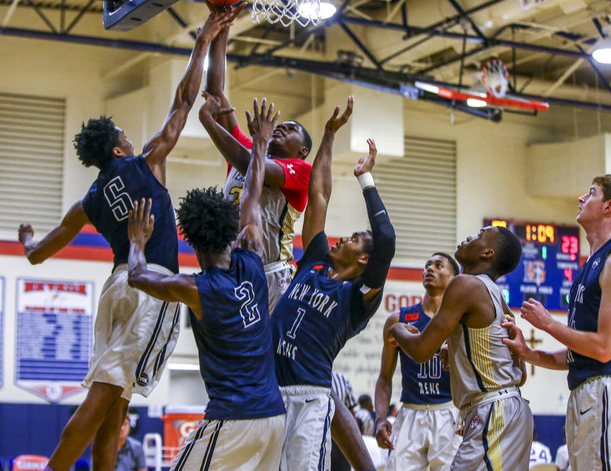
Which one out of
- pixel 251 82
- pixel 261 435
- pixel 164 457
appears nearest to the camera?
pixel 261 435

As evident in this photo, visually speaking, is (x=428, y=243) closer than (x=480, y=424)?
No

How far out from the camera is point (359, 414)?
38.4ft

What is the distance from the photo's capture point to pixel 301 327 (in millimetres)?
5313

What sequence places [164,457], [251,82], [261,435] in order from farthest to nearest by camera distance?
[251,82], [164,457], [261,435]

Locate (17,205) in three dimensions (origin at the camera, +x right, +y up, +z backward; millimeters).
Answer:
(-4726, 496, -15722)

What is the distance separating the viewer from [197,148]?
52.0 feet

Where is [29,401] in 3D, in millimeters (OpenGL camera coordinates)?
(-4295, -2587, -14936)

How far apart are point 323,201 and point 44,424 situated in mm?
10309

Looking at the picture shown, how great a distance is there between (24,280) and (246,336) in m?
11.5

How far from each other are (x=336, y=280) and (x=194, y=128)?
32.5 feet

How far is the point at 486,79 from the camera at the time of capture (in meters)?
15.2

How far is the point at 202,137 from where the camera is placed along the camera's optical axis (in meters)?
15.1

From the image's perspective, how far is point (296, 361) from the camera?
526cm

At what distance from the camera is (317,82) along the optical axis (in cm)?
1761

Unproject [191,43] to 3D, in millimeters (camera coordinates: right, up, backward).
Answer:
(-1827, 3081, -15363)

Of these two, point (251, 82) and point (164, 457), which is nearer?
point (164, 457)

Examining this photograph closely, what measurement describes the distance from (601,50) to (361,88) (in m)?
4.13

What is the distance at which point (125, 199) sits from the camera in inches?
223

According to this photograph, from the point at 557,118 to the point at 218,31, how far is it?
15460 mm

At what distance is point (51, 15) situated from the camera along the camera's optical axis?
16187 mm

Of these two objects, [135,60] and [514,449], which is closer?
[514,449]

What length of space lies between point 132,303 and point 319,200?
1263mm
